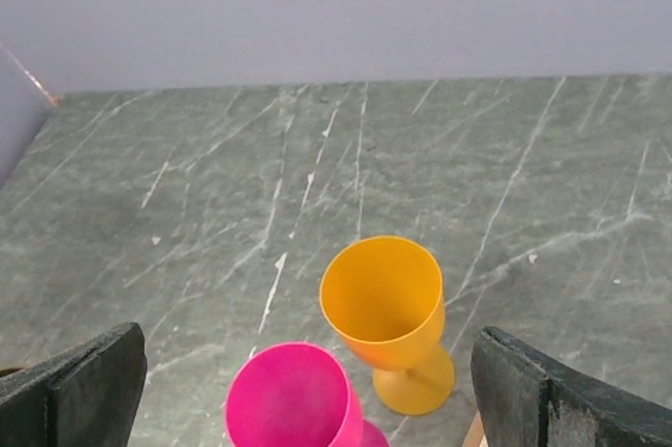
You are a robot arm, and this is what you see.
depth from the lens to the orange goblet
42.7 cm
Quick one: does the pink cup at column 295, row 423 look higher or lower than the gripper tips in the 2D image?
Lower
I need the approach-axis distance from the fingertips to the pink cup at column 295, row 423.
9.2 cm
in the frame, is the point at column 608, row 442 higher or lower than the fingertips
Lower
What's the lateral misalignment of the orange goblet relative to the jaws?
Right by 4.4 cm
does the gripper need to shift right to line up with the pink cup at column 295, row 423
No
